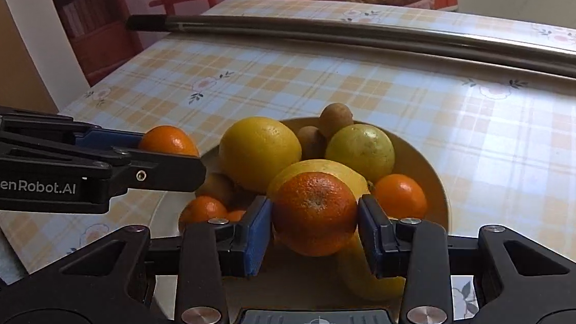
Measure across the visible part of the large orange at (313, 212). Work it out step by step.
Real size ≈ 3.3 cm
Endpoints: (313, 172), (313, 255)
Apparent size = 255 - 172 = 83 px
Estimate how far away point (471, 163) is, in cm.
27.8
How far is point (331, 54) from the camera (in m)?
0.454
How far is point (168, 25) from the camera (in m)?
0.609
